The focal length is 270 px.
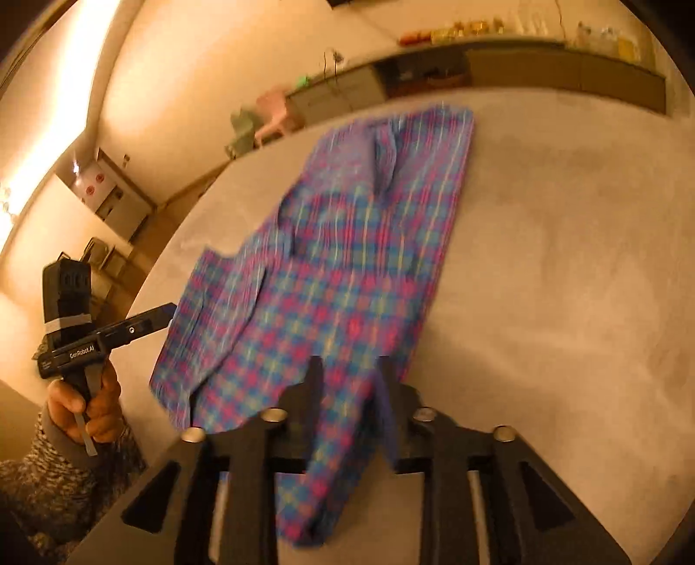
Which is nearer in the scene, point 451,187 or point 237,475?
point 237,475

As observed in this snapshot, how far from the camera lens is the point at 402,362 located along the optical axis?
0.151 m

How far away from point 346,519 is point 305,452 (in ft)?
0.345

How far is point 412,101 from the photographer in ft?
1.235

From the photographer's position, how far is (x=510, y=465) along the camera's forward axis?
0.053m

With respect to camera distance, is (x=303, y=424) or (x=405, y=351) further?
(x=405, y=351)

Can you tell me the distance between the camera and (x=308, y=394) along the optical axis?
0.303 ft

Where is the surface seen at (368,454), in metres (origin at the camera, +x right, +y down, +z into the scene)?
(0.013, 0.097, 0.136)

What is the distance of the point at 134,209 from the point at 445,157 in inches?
213.63

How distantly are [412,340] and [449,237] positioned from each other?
8.9 centimetres

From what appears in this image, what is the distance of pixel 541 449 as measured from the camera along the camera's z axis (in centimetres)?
9.2

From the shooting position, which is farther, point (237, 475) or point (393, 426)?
point (393, 426)

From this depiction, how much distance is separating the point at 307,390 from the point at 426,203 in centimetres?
18.6

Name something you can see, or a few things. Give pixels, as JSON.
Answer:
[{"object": "speckled sleeve", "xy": [52, 478]}, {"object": "shirt", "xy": [330, 283]}]

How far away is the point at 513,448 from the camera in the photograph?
58mm

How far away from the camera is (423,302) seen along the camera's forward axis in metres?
0.170

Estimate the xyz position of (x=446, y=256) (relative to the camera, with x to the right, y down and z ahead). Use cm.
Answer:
(7.4, -2.5, 18.6)

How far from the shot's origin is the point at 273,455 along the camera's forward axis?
6.6cm
